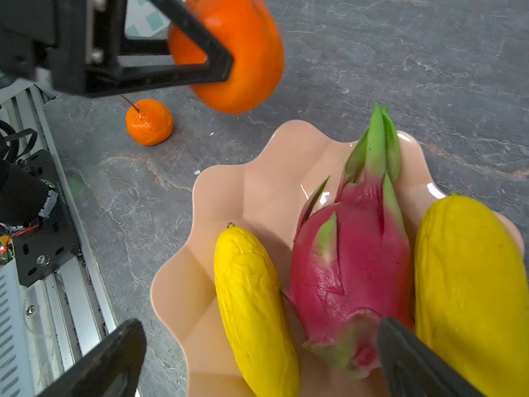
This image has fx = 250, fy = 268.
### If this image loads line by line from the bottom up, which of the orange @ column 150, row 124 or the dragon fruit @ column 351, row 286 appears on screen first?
the dragon fruit

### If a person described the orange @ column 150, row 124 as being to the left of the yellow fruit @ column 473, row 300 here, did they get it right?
yes

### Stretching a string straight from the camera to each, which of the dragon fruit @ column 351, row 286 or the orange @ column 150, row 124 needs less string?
the dragon fruit

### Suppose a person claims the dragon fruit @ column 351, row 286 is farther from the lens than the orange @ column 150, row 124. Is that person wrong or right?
wrong

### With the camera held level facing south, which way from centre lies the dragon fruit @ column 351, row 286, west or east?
west

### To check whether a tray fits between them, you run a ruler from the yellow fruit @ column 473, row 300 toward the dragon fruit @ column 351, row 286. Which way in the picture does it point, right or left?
left

